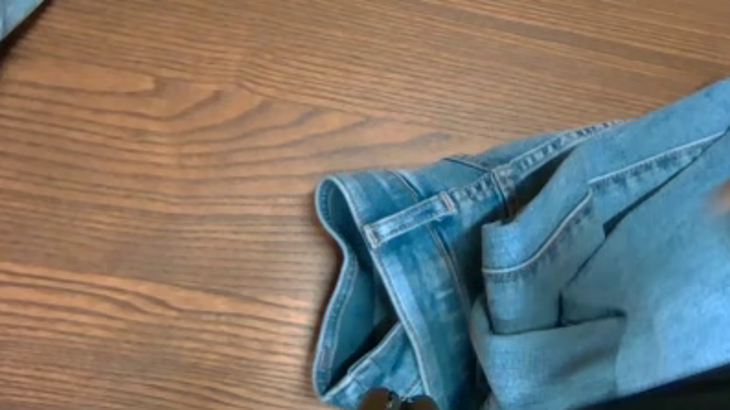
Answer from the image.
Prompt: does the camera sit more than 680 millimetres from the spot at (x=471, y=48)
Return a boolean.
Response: false

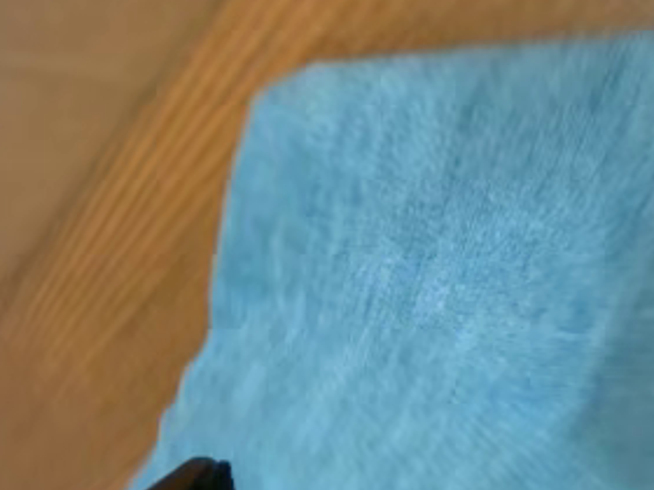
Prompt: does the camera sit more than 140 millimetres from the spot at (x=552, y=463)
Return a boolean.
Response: true

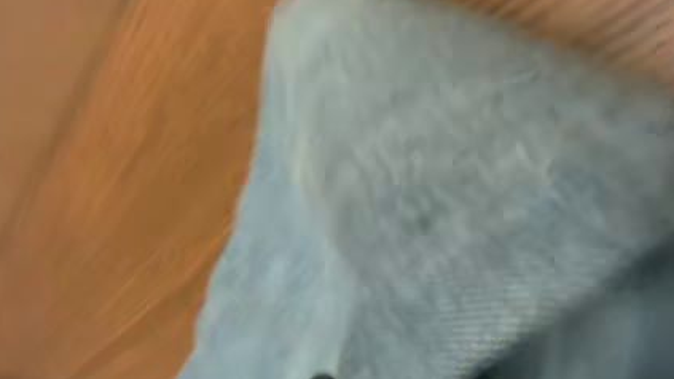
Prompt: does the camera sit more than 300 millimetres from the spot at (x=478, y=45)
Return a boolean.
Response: false

